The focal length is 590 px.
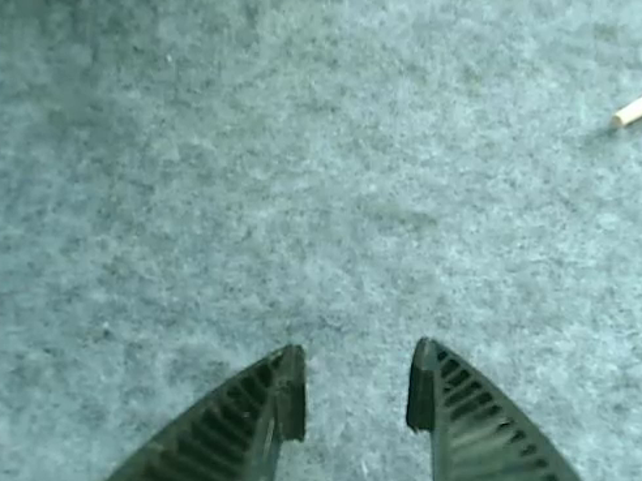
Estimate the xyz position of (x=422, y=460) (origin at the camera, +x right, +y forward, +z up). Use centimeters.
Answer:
(2.4, 13.9, -5.3)

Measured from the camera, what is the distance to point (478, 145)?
15.4 centimetres

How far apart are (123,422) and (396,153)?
0.300 ft

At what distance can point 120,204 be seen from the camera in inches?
5.62

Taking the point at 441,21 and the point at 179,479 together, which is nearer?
the point at 179,479

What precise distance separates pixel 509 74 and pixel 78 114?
11.1 cm

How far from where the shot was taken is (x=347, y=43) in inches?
6.09

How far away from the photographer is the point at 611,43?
0.16 meters

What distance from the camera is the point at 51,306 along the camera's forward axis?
138mm

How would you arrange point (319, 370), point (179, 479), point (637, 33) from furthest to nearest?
point (637, 33) → point (319, 370) → point (179, 479)

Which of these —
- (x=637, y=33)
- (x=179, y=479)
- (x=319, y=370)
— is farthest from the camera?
(x=637, y=33)

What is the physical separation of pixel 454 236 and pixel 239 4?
0.08m

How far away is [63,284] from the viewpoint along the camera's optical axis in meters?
0.14

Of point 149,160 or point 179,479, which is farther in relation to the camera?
point 149,160

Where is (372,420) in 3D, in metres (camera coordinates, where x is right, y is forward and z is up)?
(0.012, 0.140, -0.043)

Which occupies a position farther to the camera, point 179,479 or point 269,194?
point 269,194

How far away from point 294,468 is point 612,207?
4.17 inches

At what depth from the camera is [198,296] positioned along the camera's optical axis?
0.14 metres

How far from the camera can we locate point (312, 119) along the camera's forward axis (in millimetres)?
150

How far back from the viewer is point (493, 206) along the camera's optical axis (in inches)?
5.96

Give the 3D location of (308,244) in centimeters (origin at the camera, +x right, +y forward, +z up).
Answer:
(-0.3, 14.5, -0.1)

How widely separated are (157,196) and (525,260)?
0.307ft

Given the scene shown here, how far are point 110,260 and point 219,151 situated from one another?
3.6 centimetres
